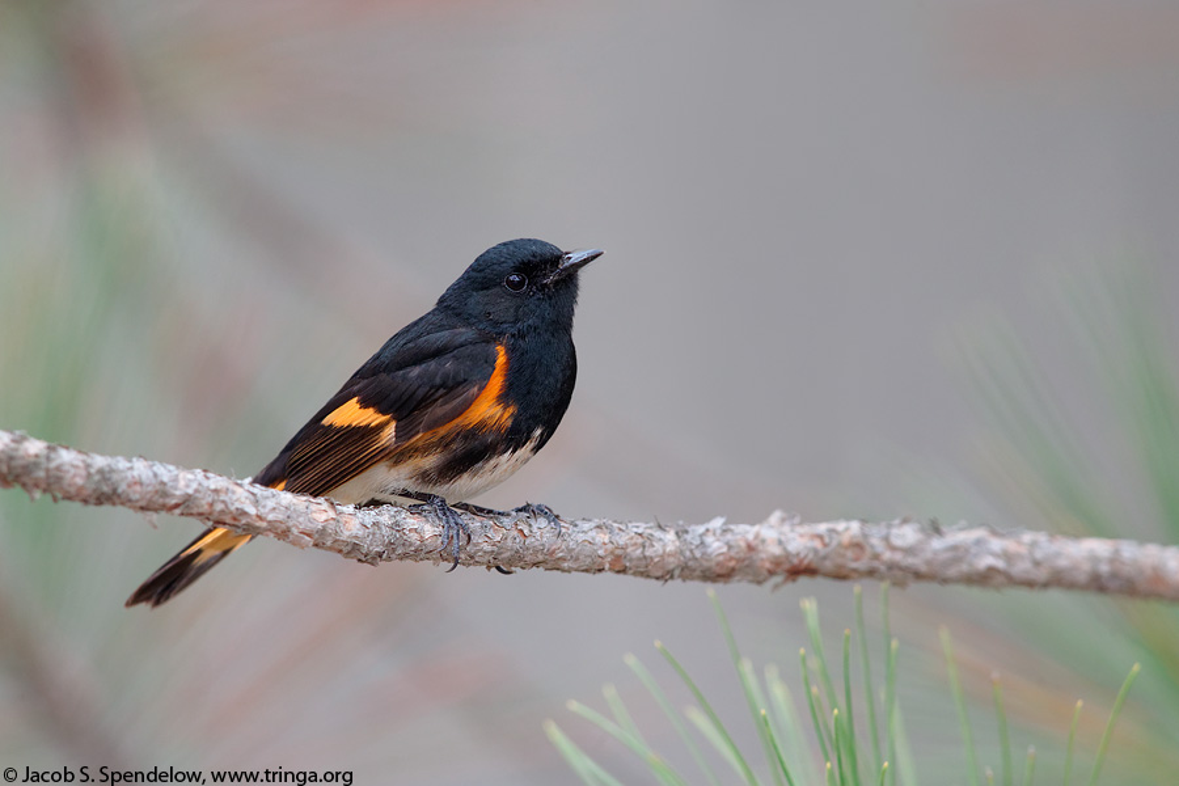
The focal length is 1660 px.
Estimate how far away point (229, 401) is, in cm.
31.3
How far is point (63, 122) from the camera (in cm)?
31.9
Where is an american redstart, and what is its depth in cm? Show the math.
Position in the image: (434, 405)
Opposite edges: (131, 605), (599, 256)
Size in pixels = √((599 - 131)² + (605 - 256)²) = 584 px
Real size ≈ 11.6 cm
Distance = focal length × real size / size in pixels = 1660 × 11.6 / 584 = 33.0 cm
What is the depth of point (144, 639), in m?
0.280
